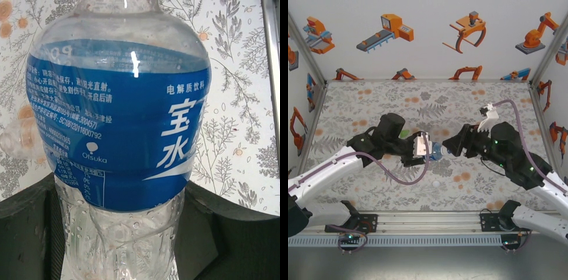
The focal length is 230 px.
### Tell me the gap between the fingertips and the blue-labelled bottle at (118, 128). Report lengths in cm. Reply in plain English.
The blue-labelled bottle at (118, 128) lies roughly 9.4 cm from the fingertips.

